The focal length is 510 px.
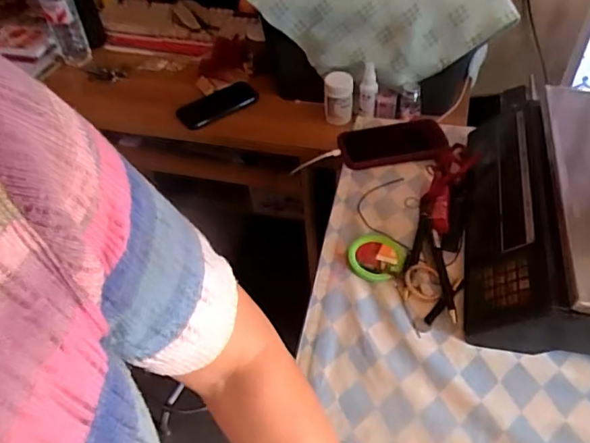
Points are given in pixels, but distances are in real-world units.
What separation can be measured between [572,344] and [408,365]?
0.16m

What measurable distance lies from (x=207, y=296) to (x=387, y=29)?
77.2 cm

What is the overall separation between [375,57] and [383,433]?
0.71 metres

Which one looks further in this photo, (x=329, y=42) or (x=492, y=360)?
(x=329, y=42)

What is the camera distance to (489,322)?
0.53 meters

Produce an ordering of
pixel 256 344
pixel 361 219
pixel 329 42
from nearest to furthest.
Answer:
pixel 256 344, pixel 361 219, pixel 329 42

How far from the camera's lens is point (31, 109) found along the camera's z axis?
217 millimetres

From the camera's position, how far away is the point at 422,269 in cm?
62.0

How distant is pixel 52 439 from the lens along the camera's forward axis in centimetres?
21.9

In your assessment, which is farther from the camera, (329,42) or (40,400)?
(329,42)

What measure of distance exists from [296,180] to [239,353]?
0.74m

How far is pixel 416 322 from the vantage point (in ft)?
1.89

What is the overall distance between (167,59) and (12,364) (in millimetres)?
1189

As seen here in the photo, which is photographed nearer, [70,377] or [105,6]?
[70,377]

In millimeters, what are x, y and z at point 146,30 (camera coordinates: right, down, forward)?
(-405, -521, 1404)

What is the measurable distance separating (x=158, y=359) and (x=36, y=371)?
0.339ft

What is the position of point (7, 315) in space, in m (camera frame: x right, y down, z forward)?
(-0.119, 0.039, 0.213)

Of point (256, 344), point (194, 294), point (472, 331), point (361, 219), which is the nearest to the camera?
point (194, 294)

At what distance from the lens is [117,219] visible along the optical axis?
25.4cm

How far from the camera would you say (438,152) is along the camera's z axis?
2.449 ft

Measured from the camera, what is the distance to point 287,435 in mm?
370

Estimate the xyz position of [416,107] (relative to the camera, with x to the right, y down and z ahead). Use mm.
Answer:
(234, -220, 992)

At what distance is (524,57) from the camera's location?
143.1cm
